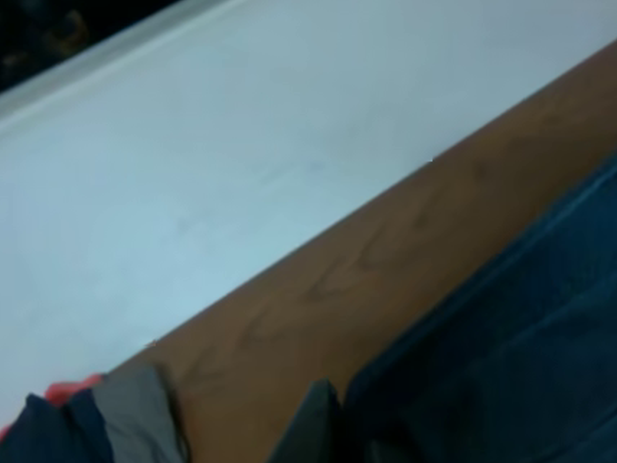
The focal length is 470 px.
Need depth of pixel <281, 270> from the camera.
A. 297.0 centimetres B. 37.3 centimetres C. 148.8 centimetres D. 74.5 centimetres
D
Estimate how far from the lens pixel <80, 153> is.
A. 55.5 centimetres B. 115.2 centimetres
A
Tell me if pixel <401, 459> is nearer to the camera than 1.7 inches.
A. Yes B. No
B
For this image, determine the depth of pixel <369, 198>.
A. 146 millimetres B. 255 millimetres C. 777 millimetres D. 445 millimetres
C
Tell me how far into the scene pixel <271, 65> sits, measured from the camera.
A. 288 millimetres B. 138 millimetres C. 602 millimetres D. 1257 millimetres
C
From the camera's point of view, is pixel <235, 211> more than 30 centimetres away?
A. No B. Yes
B
